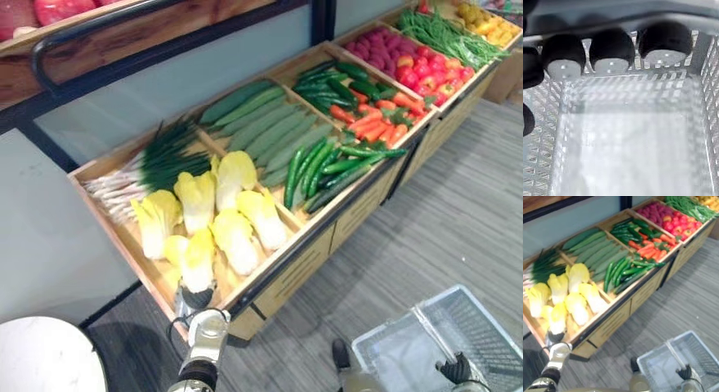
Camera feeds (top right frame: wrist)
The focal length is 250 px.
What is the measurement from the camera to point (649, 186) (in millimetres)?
359

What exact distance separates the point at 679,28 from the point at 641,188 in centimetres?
30.4

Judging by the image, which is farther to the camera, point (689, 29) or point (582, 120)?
point (582, 120)

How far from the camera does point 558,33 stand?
0.093 metres

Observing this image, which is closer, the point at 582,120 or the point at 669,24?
the point at 669,24

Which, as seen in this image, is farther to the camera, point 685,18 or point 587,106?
point 587,106

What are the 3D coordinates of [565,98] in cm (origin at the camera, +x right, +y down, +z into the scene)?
(-9.2, 0.2, 40.4)

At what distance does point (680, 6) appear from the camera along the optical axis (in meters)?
0.084

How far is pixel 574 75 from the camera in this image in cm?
10.2

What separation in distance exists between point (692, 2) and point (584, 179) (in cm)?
32.5

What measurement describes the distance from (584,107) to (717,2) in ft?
1.092

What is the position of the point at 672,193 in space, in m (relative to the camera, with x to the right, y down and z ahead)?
(0.063, 0.122, 0.355)

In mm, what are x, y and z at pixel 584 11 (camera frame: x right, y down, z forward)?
(-12, -30, 85)

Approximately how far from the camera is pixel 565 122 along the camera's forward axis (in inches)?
15.28

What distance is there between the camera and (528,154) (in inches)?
11.66

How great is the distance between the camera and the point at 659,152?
0.374 meters

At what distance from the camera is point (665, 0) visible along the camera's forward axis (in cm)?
8.2

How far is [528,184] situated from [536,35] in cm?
25.2

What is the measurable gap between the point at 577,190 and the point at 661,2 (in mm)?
326

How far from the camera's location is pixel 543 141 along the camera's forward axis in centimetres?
33.6
